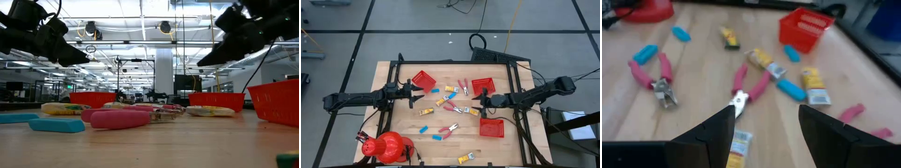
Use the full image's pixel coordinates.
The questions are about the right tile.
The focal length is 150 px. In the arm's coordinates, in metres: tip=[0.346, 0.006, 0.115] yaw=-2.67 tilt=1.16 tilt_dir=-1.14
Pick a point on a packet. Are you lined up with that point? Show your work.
Packet: at (737, 149)
Where the gripper would land if lowered straight down: (751, 166)
Error right in the picture ~ -0.019 m
Error up in the picture ~ 0.014 m
Picture right, in the arm's axes = (cos(yaw), sin(yaw)) = (cos(-2.67), sin(-2.67)) = (-0.891, -0.454)
Picture up, in the arm's axes = (-sin(yaw), cos(yaw)) = (0.454, -0.891)
Move = error right * picture right + error up * picture up = -0.019 * (-0.891, -0.454) + 0.014 * (0.454, -0.891) = (0.023, -0.004) m
New position = tip + move = (0.346, 0.006) + (0.023, -0.004) = (0.369, 0.002) m
Distance to move = sqrt(0.023**2 + (-0.004)**2) = 0.023 m
Lined up (within 0.02 m)? 0.023 >= 0.02, so no
